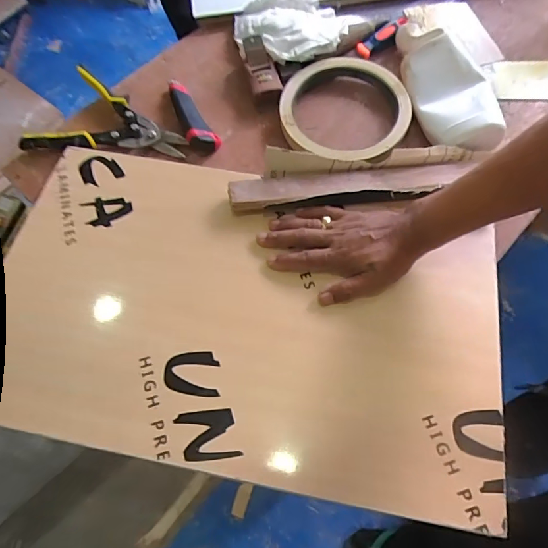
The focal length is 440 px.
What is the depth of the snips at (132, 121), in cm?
66.6
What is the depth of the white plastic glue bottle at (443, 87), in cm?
63.3
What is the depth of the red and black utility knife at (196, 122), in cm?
65.9
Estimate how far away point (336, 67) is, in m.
0.628
